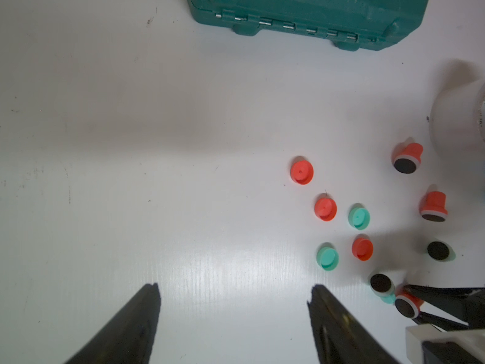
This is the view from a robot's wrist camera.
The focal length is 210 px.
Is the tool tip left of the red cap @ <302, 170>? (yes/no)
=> yes
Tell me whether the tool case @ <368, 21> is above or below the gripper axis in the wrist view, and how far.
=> up by 12.6 centimetres
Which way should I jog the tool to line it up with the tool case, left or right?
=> right
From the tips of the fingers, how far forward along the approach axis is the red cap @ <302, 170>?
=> 15.8 centimetres
